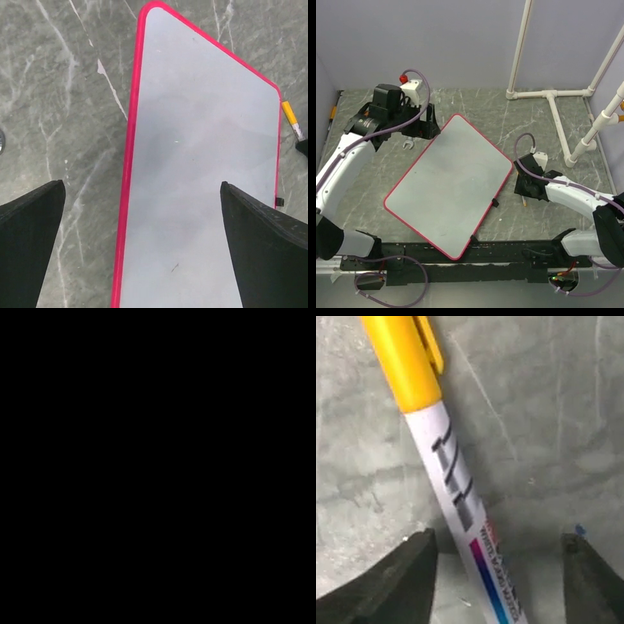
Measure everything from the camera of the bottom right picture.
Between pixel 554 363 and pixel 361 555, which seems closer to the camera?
pixel 554 363

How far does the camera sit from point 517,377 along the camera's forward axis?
0.456 feet

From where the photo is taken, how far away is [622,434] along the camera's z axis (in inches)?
5.50

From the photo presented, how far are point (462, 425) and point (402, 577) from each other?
0.162 feet

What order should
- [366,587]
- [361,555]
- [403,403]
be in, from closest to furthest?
1. [366,587]
2. [403,403]
3. [361,555]

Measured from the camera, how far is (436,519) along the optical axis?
0.506 ft

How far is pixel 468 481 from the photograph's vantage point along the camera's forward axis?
0.466ft

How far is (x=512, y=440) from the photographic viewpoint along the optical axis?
0.144m

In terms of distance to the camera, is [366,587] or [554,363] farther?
[554,363]

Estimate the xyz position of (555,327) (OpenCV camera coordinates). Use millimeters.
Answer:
(21, -35, 134)

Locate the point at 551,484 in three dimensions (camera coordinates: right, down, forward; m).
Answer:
(0.022, 0.004, 0.146)

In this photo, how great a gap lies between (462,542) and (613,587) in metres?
0.053

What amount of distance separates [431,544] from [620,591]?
0.055 m

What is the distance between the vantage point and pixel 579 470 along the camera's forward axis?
144 millimetres

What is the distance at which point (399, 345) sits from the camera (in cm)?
13.1

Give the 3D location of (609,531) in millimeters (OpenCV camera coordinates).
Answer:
(38, 17, 148)

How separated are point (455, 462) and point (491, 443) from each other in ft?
0.040

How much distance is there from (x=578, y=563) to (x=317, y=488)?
0.077m

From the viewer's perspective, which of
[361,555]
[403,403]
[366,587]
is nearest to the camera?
[366,587]

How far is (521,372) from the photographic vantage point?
0.455 feet

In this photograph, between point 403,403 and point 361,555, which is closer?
point 403,403

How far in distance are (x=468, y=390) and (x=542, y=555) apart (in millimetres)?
50

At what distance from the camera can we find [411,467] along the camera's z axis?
15.0cm
